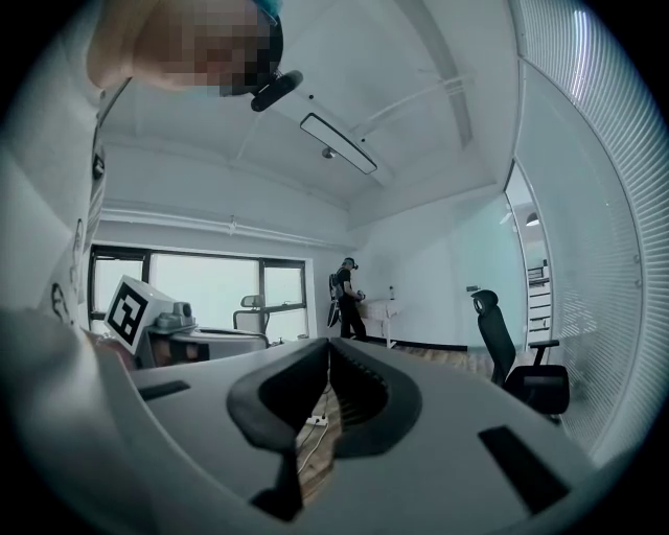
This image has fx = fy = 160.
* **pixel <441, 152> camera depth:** 226 centimetres.
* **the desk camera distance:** 246 centimetres.
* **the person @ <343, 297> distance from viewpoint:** 263 centimetres.
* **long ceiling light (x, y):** <339, 144>
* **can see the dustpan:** No.
